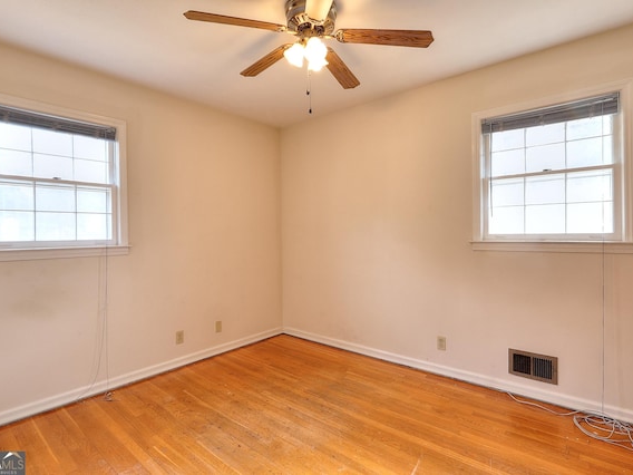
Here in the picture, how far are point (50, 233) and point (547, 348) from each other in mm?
3869

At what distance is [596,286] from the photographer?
231 cm

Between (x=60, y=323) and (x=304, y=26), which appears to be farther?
(x=60, y=323)

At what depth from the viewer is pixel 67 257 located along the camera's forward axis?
8.24 feet

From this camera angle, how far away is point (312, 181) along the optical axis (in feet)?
12.8

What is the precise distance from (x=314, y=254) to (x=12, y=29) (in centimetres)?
309

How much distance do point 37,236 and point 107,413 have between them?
1.40m

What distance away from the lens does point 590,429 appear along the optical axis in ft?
7.10

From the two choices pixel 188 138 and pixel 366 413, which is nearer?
pixel 366 413

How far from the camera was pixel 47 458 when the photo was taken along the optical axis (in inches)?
73.7

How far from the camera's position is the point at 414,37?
172 cm

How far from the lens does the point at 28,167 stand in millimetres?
2365

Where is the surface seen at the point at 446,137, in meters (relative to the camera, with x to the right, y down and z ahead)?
(1.15, -0.88, 2.92)

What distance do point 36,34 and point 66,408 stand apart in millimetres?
2637

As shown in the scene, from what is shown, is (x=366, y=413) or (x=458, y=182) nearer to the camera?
(x=366, y=413)

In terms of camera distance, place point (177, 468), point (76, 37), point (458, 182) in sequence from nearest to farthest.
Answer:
point (177, 468) → point (76, 37) → point (458, 182)

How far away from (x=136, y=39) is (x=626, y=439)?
13.4 feet

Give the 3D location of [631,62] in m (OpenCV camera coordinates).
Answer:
(2.07, -1.15, 2.19)

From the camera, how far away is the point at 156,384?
283cm

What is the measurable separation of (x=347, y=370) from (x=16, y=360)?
102 inches

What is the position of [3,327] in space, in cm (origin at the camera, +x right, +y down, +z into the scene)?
(-218, 62, 225)

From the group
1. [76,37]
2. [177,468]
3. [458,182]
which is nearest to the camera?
[177,468]

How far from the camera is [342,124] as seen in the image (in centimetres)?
360
